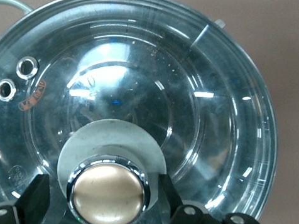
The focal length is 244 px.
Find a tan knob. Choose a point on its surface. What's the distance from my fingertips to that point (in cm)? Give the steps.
Where the fingertips would meet: at (103, 184), depth ≈ 16.4 cm
Tan knob: at (107, 192), depth ≈ 12.8 cm
Ahead = object depth − fingertip depth = 12.8 − 16.4 = -3.6 cm
Right of the fingertips ≈ 0.4 cm
Down from the fingertips ≈ -0.9 cm
Total distance = √(ahead² + right² + down²) = √((-3.6)² + 0.4² + (-0.9)²) = 3.7 cm
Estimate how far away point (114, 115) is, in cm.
23.8
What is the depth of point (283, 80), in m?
0.319
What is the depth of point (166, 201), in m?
0.124
